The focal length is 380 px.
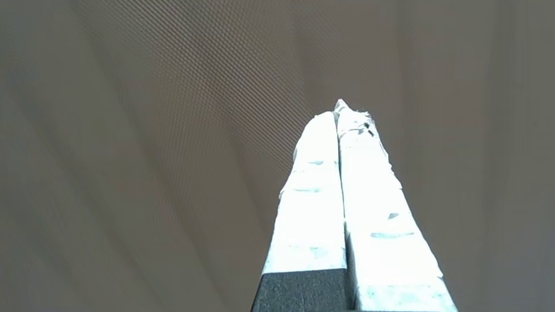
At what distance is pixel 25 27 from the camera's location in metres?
0.25

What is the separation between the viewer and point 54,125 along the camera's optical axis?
28.2 centimetres

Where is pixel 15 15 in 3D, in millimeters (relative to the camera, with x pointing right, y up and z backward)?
(-162, 88, -243)

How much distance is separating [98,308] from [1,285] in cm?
9.8

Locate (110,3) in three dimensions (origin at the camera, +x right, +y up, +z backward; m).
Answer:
(-0.099, 0.091, -0.229)

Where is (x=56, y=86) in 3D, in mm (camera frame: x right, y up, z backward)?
(-148, 47, -263)

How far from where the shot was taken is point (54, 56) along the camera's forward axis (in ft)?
0.83

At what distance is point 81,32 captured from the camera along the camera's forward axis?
0.24m

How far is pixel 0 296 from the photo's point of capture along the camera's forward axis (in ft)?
1.37

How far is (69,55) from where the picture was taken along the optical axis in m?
0.25

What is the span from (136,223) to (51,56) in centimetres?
14.7

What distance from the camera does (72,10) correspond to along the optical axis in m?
0.23

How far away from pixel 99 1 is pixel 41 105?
93mm

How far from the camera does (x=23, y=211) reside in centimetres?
34.3

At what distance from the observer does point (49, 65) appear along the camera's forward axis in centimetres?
25.6
